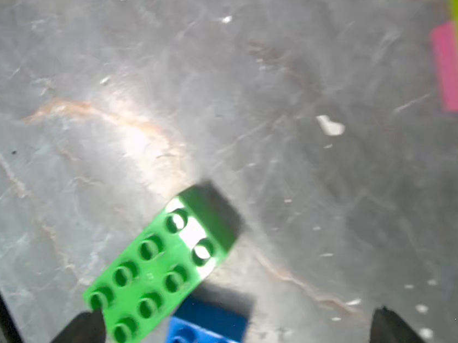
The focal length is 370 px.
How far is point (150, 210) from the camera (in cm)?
17.8
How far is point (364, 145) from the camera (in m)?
0.157
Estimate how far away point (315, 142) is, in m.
0.161
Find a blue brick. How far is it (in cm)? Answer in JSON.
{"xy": [206, 330], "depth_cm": 15.3}
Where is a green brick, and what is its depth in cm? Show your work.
Position in the image: (181, 248)
Edges: (133, 242), (187, 295)
Span in the image = sqrt((187 - 133)^2 + (295 - 242)^2) = 76 px
Actual span: about 3.0 cm
Distance = focal length * actual span / span in the image = 370 * 3.0 / 76 = 14.6 cm
